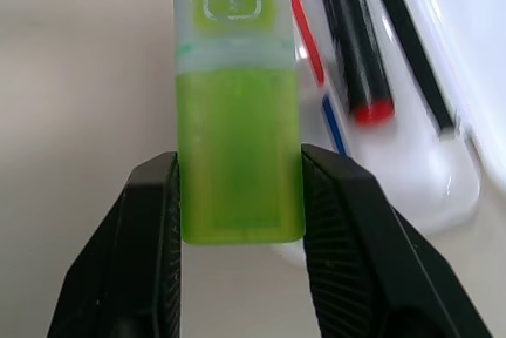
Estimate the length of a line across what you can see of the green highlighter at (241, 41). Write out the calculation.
Real size ≈ 2.4 cm
Opposite edges: (175, 44), (294, 40)
Size in the image = √((294 − 175)² + (44 − 40)²) = 119 px
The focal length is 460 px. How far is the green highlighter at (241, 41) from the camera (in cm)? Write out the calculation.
Distance = focal length × real size / size in the image = 460 × 2.4 / 119 = 9.3 cm
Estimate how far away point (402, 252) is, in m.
0.063
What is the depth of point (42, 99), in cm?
20.0
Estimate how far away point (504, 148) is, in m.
0.179
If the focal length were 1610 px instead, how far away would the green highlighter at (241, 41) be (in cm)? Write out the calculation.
Distance = focal length × real size / size in the image = 1610 × 2.4 / 119 = 32.5 cm
